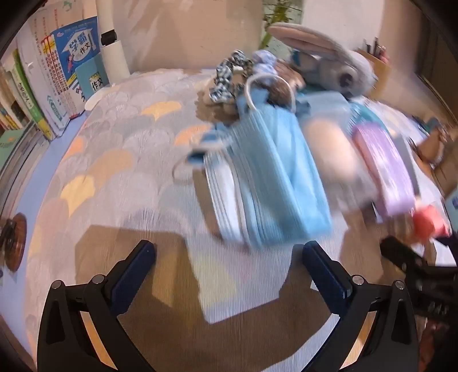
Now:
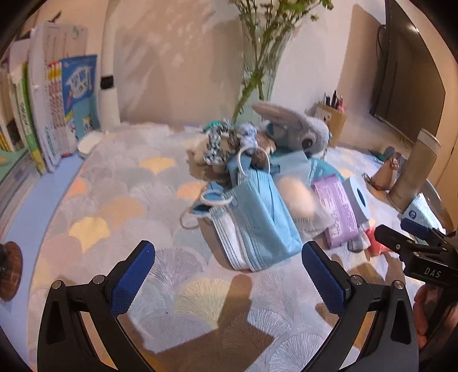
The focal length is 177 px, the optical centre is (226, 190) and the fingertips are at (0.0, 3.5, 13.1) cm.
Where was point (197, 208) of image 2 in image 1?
[192, 155]
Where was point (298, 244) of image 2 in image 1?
[323, 221]
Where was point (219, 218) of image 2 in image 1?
[214, 168]
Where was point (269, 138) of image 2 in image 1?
[295, 71]
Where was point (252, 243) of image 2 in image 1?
[255, 210]
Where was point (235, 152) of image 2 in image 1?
[245, 82]
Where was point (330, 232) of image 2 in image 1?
[374, 202]
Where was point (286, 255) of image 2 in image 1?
[303, 234]
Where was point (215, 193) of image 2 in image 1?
[215, 135]
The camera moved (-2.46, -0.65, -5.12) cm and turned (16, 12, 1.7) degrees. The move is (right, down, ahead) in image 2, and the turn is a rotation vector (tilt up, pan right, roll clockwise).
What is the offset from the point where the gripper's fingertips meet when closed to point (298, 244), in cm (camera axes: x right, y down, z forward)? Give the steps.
In image 1: (323, 221)
Lens distortion: too large to triangulate
Depth ≈ 14.4 cm
Right of the camera ≈ 6.4 cm
Down from the camera ≈ 4.8 cm
From the fingertips = (right, down, depth) − fingertips = (6.4, 4.8, 14.4) − (0.0, 3.5, 13.1) = (6.4, 1.3, 1.3) cm
Between the fingers? no
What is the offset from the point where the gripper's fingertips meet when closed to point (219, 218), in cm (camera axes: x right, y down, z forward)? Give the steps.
In image 1: (214, 168)
Lens distortion: small
Corrected for the turn = (214, 168) rotated by (-16, -12, -1.7) degrees = (175, 219)
Parallax in x = 175 − 219 = -44 px
Pixels from centre = 175 − 226 = -51 px
Depth = (focal length × move right − pixels from centre × move ahead) ÷ parallax = (177 × (-2.46) − (-51) × (-5.12)) ÷ (-44) = (-435.42 − 261.12) ÷ (-44) = -696.54 ÷ (-44) = 15.8 cm
Right of the camera = (x − centre x) × depth ÷ focal length = (219 − 226) × 15.8 ÷ 177 = -0.6 cm
Down from the camera = (y − centre y) × depth ÷ focal length = (218 − 190) × 15.8 ÷ 177 = 2.5 cm
From the fingertips = (right, down, depth) − fingertips = (-0.6, 2.5, 15.8) − (0.0, 3.5, 13.1) = (-0.6, -1.0, 2.7) cm
Between the fingers? no
